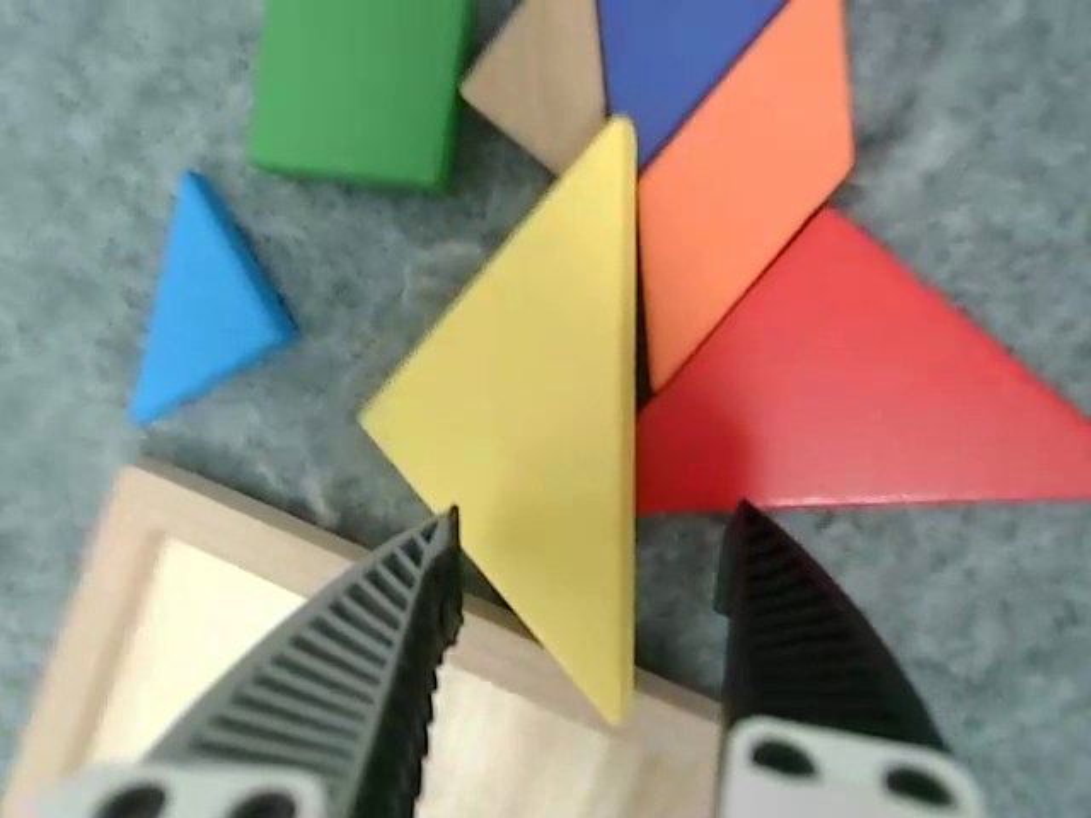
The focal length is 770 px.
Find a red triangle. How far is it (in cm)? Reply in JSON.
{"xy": [842, 387], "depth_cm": 12.5}
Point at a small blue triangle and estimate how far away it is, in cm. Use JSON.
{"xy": [222, 319], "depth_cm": 13.8}
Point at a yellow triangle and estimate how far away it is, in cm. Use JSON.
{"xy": [505, 418], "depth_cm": 12.9}
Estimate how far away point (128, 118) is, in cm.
14.5
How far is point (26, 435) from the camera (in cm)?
15.4
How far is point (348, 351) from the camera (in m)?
0.14
